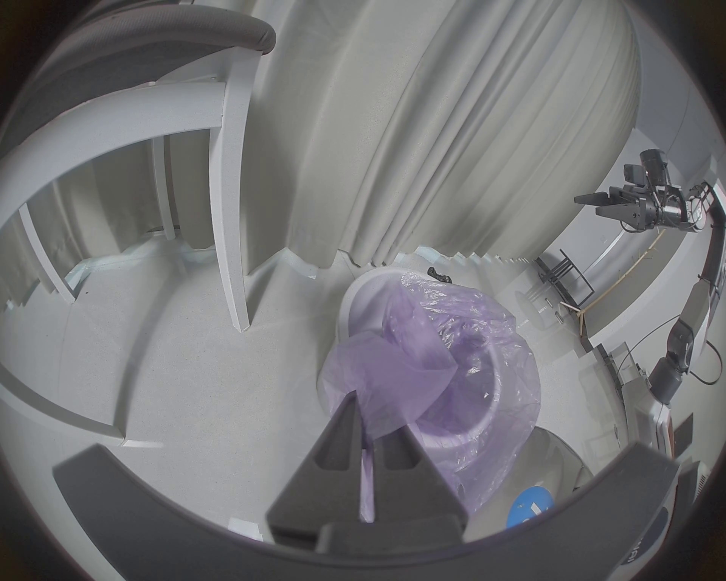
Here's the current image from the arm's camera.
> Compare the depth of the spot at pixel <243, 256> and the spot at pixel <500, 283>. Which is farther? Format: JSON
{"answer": "spot at pixel <500, 283>"}
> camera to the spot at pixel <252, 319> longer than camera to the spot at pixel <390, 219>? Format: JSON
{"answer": false}
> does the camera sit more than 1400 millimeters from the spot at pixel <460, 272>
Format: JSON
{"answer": false}
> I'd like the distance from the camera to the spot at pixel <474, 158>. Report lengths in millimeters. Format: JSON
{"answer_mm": 477}
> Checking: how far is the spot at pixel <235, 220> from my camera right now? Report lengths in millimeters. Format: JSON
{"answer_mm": 193}
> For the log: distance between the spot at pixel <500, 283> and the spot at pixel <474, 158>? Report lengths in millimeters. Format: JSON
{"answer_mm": 942}
